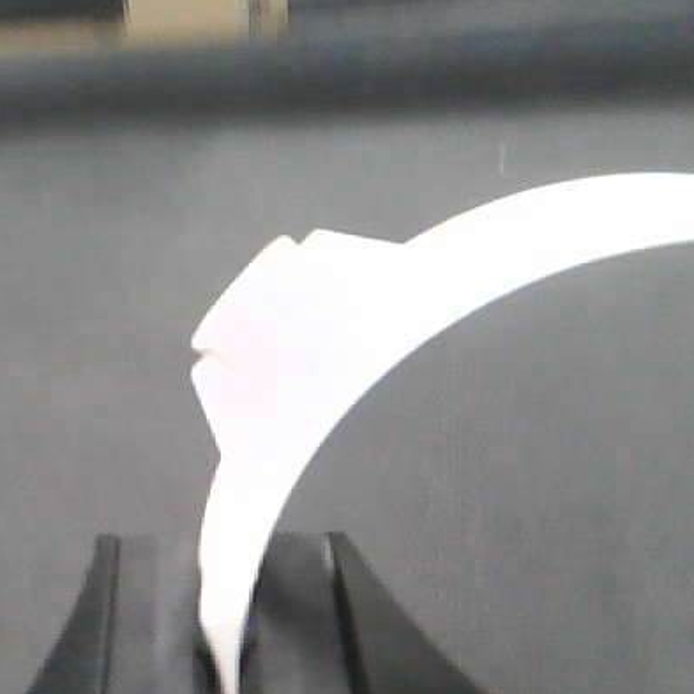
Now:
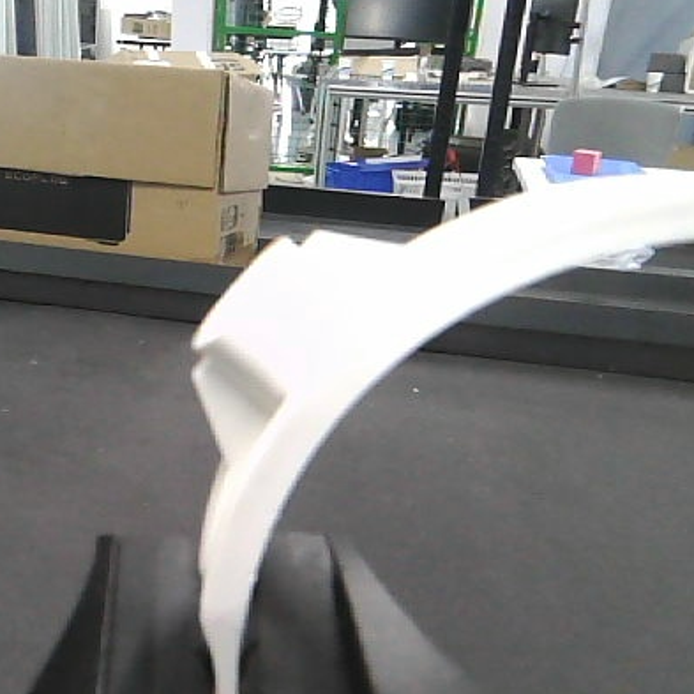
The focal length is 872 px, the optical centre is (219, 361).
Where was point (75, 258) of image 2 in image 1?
[72, 63]
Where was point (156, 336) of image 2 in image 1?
[182, 138]
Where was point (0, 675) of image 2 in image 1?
[42, 613]
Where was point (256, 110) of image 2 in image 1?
out of view
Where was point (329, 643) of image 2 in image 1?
on the gripper
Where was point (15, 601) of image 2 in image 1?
[50, 513]
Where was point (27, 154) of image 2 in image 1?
out of view
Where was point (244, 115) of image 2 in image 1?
out of view
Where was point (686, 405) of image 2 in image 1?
out of view
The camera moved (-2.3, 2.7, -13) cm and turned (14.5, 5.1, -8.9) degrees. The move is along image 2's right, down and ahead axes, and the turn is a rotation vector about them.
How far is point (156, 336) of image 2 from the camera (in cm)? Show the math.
Match in image 1: (182, 138)
Lens distortion: small
With the camera's turn undone = (182, 138) rotated by (-14.5, -5.1, 8.9) degrees = (123, 353)
Parallax in x = 123 - 156 = -33 px
Pixels from centre = 123 - 219 = -96 px
Depth = (focal length · move right - pixels from centre · move ahead) / parallax = (872 · (-2.3) - (-96) · (-13)) / (-33) = (-2005.6 - 1248) / (-33) = -3253.6 / (-33) = 98.6 cm
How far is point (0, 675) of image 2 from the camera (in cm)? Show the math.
Match in image 1: (42, 613)
Lens distortion: small
With the camera's turn undone = (42, 613) rotated by (-14.5, -5.1, 8.9) degrees = (-127, 844)
Parallax in y = 844 - 675 = 169 px
Pixels from centre = 844 - 361 = 483 px
Depth = (focal length · move down - pixels from centre · move ahead) / parallax = (872 · 2.7 - 483 · (-13)) / 169 = (2354.4 - (-6279)) / 169 = 8633.4 / 169 = 51.1 cm
